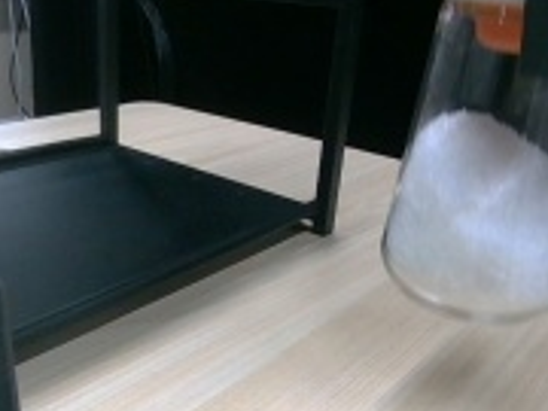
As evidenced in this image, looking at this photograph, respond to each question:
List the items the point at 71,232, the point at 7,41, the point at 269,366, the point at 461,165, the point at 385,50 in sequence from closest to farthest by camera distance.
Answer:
the point at 461,165 < the point at 269,366 < the point at 71,232 < the point at 385,50 < the point at 7,41

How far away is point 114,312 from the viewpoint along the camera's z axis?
27.9 cm

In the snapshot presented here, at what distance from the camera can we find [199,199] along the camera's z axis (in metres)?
0.39

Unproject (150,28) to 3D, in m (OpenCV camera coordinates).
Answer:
(-0.263, -0.373, 1.437)

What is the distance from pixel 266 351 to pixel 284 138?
35.8cm

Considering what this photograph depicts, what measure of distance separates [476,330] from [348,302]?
0.188ft

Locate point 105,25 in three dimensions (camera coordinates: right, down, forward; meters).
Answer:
(-0.110, -0.116, 0.439)

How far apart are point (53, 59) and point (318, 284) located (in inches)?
50.65

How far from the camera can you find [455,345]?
0.894ft

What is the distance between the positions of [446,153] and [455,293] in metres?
0.04

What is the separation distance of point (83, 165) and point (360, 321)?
0.23m

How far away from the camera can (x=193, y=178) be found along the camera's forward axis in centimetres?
42.8

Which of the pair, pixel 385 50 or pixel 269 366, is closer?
pixel 269 366

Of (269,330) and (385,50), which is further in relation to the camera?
(385,50)

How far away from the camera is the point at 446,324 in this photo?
289 mm

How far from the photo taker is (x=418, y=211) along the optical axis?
0.20 m

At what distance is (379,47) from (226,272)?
3.097 feet

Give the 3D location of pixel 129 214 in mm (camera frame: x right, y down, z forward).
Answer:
(-79, 6, 364)

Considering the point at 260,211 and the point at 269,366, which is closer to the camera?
the point at 269,366

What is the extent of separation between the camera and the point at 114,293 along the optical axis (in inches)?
10.60

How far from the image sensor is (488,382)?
9.76 inches

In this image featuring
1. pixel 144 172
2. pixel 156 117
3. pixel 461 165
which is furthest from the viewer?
pixel 156 117

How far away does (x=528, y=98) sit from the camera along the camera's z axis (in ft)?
0.61
